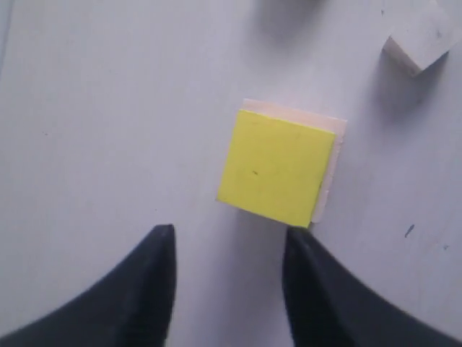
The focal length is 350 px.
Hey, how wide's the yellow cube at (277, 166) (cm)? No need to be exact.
6 centimeters
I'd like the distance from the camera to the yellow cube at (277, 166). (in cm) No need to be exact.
21 centimeters
